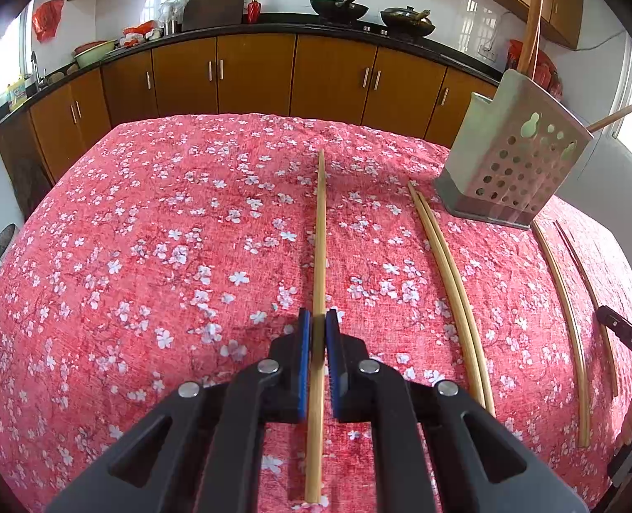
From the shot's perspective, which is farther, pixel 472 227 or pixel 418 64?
pixel 418 64

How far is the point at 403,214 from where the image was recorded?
0.648 feet

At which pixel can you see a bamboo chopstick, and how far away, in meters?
(320, 251), 0.156 meters

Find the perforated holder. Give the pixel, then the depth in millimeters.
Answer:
(512, 163), 158 millimeters

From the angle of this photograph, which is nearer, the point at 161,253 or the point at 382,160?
the point at 161,253

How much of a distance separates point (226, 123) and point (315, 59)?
3.336ft

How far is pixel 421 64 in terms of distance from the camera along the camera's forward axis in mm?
913

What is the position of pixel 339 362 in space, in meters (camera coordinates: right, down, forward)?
(0.007, 0.034, 0.076)

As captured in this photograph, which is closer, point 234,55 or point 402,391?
point 402,391

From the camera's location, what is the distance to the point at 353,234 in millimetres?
176

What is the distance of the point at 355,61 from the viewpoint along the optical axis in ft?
3.087

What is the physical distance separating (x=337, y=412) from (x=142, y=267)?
14.2 centimetres

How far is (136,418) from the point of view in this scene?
3.22 inches

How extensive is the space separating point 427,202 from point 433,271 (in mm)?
80

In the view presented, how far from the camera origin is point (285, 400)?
62 millimetres

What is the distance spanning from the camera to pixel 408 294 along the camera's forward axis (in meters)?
0.149

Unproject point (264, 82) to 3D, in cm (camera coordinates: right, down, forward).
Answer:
(-25.4, -85.0, 102.0)

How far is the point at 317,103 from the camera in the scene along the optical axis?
1124mm

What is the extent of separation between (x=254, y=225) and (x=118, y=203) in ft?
0.425
